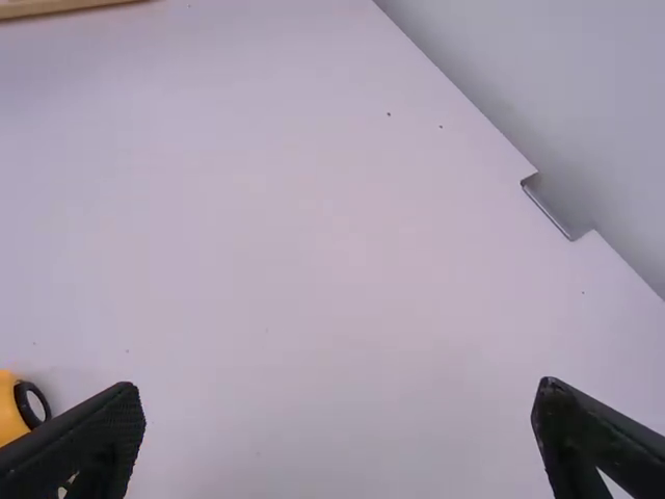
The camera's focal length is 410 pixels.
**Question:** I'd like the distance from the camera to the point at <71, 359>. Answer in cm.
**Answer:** Roughly 21.9 cm

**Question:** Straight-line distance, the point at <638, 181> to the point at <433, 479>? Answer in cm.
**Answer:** Roughly 27.0 cm

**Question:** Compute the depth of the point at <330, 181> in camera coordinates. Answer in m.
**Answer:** Roughly 0.308 m

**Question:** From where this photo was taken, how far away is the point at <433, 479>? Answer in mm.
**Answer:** Roughly 220 mm

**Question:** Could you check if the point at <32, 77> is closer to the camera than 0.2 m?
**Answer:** No

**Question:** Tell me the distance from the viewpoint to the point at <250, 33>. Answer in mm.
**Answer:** Roughly 377 mm

